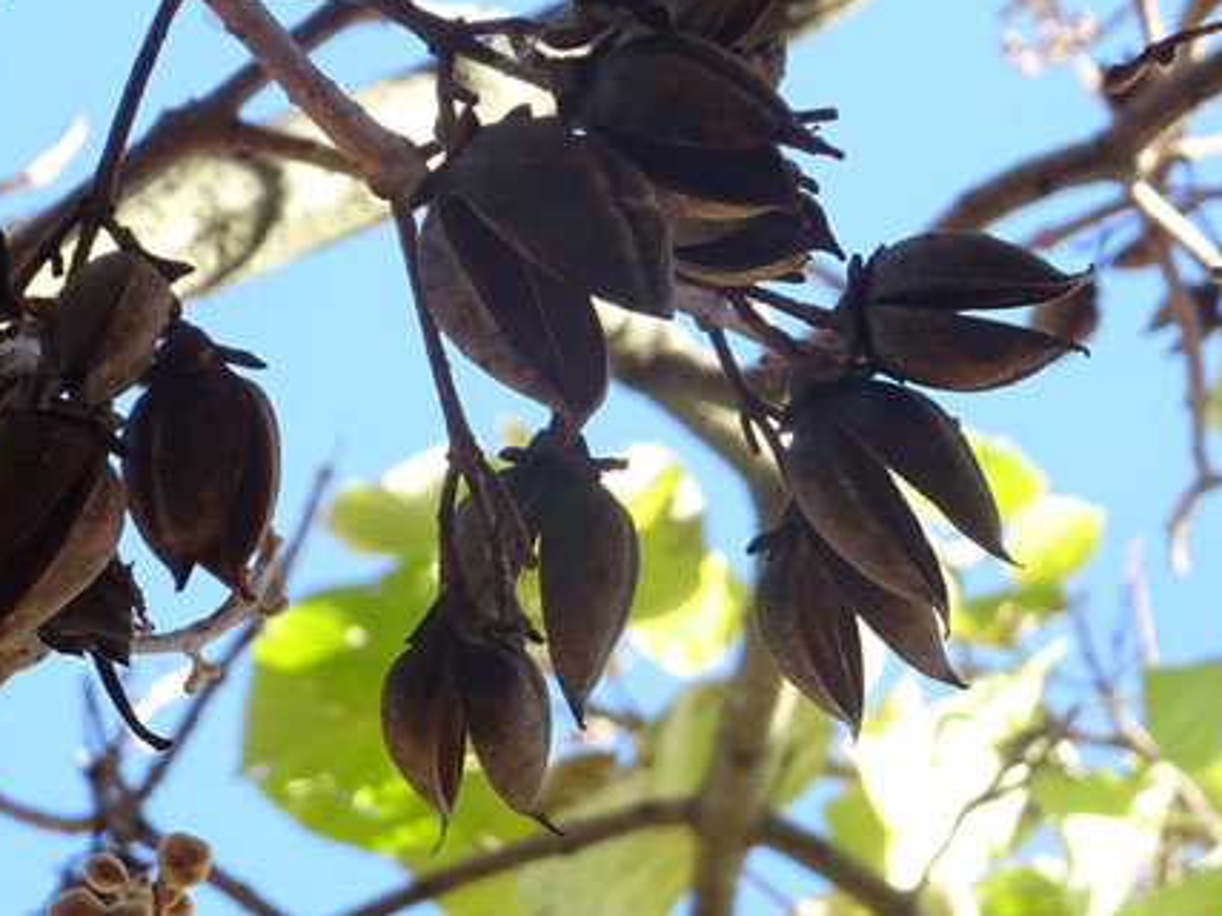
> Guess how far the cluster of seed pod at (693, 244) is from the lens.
~471 millimetres.
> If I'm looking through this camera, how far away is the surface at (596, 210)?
~444 millimetres.
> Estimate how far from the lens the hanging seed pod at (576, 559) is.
~487 millimetres.
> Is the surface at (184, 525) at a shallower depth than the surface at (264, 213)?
Yep.
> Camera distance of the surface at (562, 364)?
~458 millimetres.
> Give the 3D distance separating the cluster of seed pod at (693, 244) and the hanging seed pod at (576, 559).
~50 millimetres.
